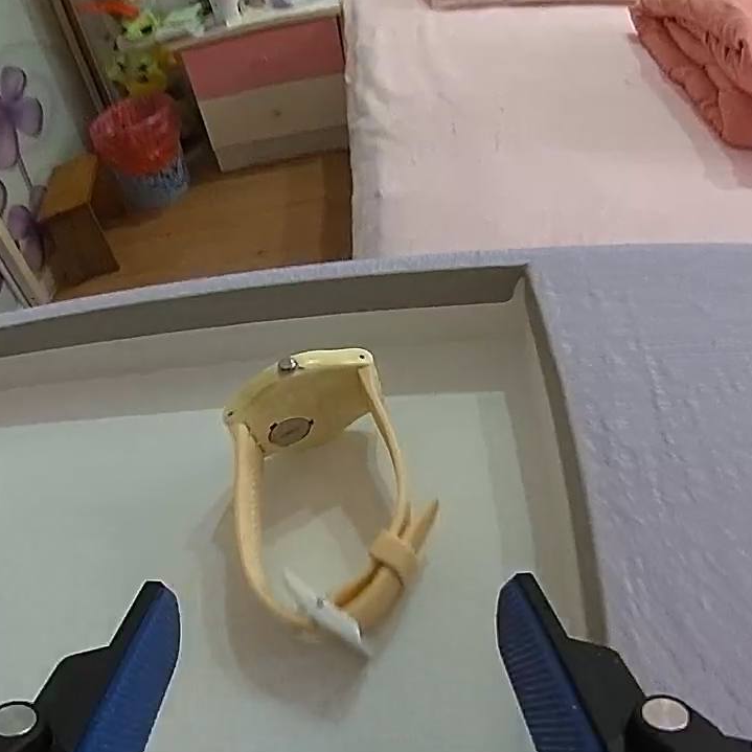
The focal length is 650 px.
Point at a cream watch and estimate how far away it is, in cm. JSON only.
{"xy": [297, 405], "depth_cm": 18.8}
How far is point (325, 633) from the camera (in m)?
0.167
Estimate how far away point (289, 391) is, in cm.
18.4
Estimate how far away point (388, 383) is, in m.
0.219
